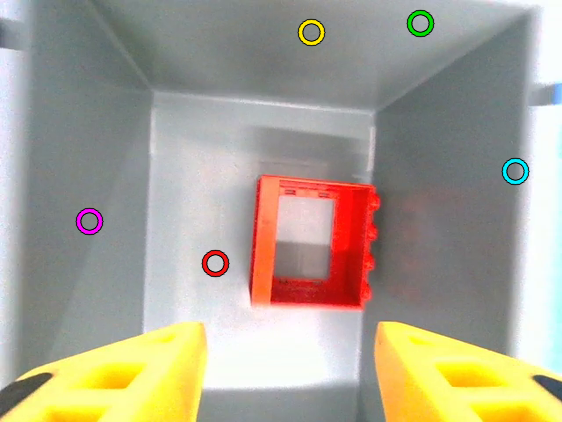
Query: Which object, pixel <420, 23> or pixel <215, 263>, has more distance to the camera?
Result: pixel <215, 263>
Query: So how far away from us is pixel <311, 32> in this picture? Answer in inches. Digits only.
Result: 4.7
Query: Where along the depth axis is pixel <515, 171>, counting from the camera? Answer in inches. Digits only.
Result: 4.0
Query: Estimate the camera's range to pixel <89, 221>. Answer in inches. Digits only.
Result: 4.7
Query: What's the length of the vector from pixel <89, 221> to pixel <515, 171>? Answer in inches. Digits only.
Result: 5.4
